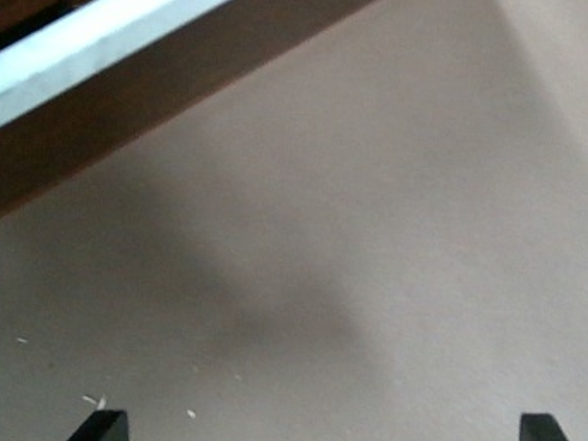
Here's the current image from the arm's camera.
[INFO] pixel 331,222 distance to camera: 10.8 in
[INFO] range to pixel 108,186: 11.0 in
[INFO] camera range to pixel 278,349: 10.6 in
